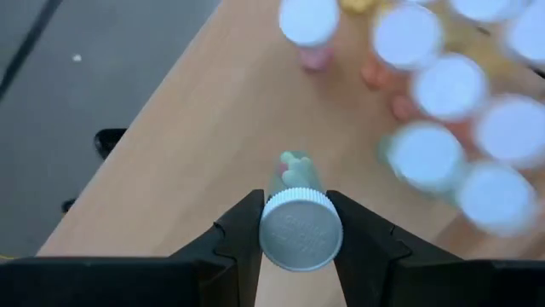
how much to nudge the hand left or right for the bottle near (298, 226)
A rough figure will do.
Left 3 mm.
